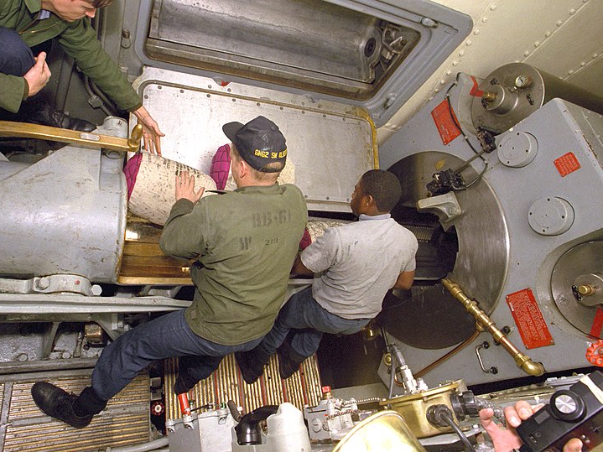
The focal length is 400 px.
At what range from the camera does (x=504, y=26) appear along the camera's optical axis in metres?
2.18

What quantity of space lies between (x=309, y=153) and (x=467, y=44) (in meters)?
1.08

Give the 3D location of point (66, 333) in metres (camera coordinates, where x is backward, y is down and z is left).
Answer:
(-2.24, 0.60, 1.31)

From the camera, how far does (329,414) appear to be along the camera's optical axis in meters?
1.56

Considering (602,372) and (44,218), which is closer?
(602,372)

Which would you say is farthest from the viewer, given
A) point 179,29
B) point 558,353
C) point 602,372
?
point 179,29

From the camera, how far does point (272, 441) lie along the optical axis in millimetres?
1152

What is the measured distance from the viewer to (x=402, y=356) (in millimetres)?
2396

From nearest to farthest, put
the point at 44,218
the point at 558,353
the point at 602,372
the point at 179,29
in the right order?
the point at 602,372 → the point at 44,218 → the point at 558,353 → the point at 179,29

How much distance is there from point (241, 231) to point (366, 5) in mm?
1342

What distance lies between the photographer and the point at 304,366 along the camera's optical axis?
2.79 m

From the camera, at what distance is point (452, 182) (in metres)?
2.28

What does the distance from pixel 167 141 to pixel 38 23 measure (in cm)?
76

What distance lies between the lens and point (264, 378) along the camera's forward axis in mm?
2611

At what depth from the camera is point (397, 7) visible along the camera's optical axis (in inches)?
79.3

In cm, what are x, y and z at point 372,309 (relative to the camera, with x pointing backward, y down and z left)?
(-211, 44, -37)

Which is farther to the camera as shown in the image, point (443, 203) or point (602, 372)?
point (443, 203)

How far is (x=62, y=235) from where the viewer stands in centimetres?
144

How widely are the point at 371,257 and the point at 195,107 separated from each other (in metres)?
1.29

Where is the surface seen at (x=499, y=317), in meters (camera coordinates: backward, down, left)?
(-2.08, 0.47, -1.02)

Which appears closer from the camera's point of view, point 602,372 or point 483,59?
point 602,372

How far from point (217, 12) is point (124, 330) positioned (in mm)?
1807

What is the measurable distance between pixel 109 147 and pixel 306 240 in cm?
104
